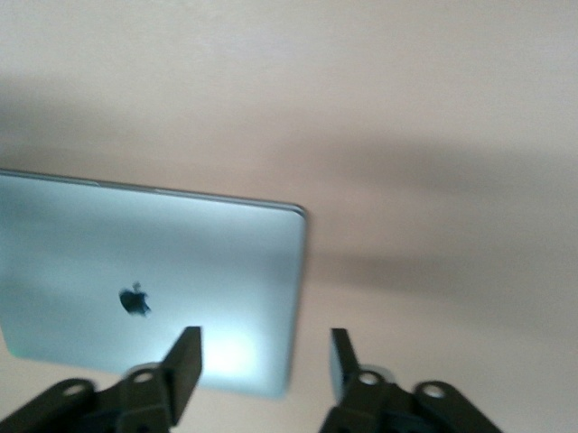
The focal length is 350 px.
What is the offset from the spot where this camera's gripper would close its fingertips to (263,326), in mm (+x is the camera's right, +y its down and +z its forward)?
(-15, 42, 164)

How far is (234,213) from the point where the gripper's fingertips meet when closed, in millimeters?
147

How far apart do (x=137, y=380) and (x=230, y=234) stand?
0.19 meters

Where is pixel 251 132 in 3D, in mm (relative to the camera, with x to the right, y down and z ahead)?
(-31, -67, 274)

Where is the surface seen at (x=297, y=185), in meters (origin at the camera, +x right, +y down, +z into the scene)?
(0.005, -0.026, 0.285)

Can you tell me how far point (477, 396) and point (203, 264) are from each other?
29.5cm

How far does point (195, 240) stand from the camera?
0.996ft

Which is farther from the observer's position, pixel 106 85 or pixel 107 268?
pixel 107 268

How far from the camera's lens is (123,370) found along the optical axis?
0.37m

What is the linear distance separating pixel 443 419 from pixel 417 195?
207 millimetres

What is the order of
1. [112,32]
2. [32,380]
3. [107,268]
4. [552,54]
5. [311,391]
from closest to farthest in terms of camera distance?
[552,54]
[112,32]
[107,268]
[311,391]
[32,380]

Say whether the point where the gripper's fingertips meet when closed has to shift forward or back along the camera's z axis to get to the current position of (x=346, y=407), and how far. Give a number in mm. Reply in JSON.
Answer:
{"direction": "back", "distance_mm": 69}

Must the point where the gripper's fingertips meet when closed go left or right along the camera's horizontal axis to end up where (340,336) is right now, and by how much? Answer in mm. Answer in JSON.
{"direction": "right", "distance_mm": 31}

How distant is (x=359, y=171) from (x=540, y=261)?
169 millimetres

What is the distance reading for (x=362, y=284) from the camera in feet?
1.02

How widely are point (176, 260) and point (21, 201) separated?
0.15 m

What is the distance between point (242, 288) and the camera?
31.6 cm

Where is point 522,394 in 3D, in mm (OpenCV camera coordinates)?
(223, 171, 334)

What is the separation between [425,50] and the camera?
0.794 ft

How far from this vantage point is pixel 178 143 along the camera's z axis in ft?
0.93

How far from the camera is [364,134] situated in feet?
0.87

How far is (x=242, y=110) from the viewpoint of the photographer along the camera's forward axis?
0.27 metres

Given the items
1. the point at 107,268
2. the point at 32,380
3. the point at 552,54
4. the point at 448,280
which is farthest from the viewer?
the point at 32,380

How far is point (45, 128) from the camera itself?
0.951ft

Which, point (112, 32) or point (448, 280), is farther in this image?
point (448, 280)

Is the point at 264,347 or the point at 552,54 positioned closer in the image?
the point at 552,54

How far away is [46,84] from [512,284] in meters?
0.42
